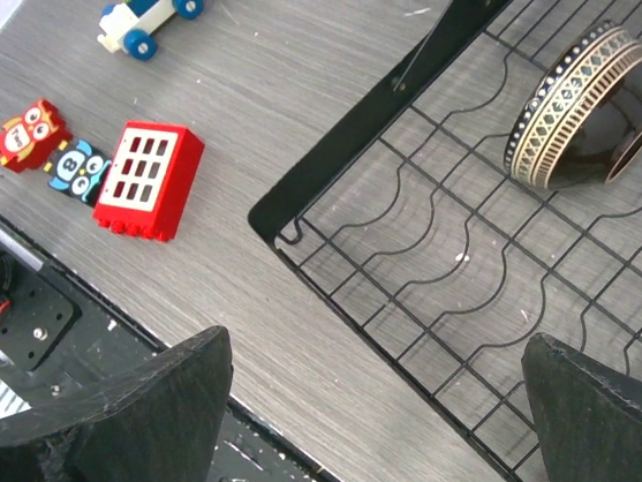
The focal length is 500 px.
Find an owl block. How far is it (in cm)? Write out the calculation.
Location: (77, 166)
Endpoints: (65, 194), (89, 144)
Apparent size = √((89 − 65)² + (194 − 144)²) = 55 px
True size ≈ 5.2 cm
Distance from the camera = focal length × true size / apparent size = 500 × 5.2 / 55 = 47.3 cm
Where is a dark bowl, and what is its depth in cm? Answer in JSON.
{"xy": [587, 121], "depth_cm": 28.9}
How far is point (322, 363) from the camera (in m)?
0.390
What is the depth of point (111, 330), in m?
0.433
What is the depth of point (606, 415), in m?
0.095
